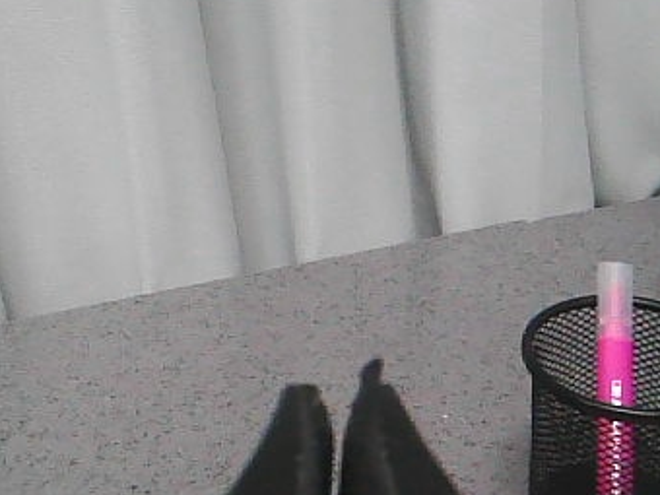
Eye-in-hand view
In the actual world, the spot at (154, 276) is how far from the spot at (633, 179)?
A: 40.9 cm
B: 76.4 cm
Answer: A
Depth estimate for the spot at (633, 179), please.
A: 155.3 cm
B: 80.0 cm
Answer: B
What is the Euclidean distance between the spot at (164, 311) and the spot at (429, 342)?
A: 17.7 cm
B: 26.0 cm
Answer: A
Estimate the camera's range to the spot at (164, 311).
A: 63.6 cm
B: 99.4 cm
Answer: A
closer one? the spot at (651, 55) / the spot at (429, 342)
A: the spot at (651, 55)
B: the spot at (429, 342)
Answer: B
